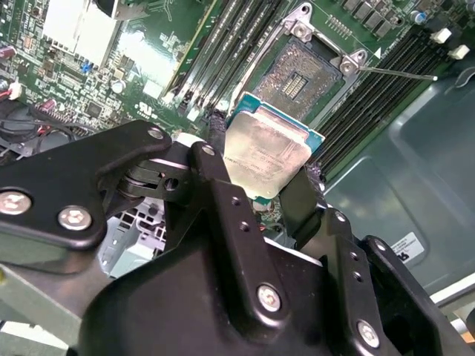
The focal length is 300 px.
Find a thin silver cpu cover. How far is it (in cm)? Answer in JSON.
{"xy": [266, 148], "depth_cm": 14.1}
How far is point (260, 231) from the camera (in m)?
0.080
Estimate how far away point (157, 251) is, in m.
0.241
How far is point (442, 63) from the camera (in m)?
0.224
